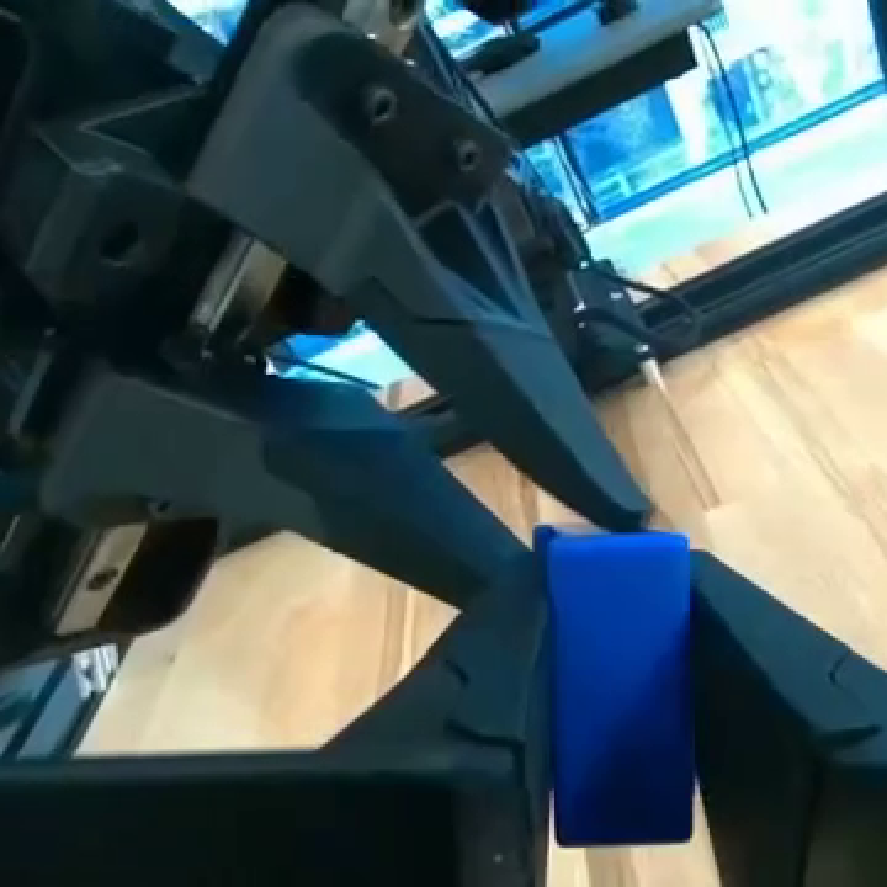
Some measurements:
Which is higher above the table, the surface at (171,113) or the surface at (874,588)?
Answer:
surface at (171,113)
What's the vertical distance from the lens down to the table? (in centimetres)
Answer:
26.3
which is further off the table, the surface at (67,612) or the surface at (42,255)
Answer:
surface at (42,255)
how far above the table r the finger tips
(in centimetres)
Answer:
19.2
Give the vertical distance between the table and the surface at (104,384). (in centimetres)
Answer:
24.0
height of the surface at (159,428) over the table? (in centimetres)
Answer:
23.1
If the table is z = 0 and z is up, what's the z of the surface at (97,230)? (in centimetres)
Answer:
25.8
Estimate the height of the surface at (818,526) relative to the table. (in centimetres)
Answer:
0.0
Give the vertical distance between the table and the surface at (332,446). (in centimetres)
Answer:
21.6
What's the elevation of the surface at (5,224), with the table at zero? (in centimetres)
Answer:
26.5
